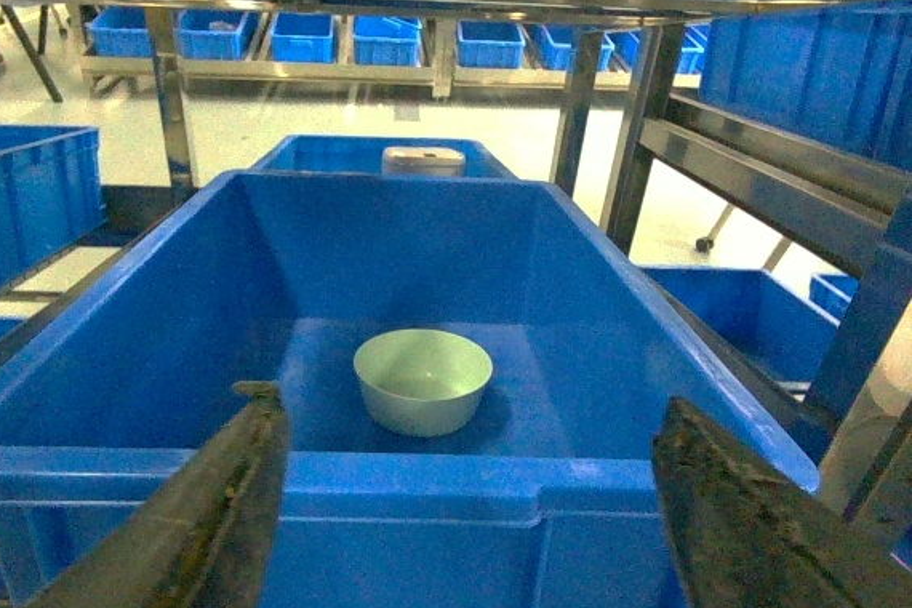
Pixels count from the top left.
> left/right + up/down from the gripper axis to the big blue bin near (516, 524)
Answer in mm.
right: 27 and down: 129
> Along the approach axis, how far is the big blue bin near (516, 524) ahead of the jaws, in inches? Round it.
3
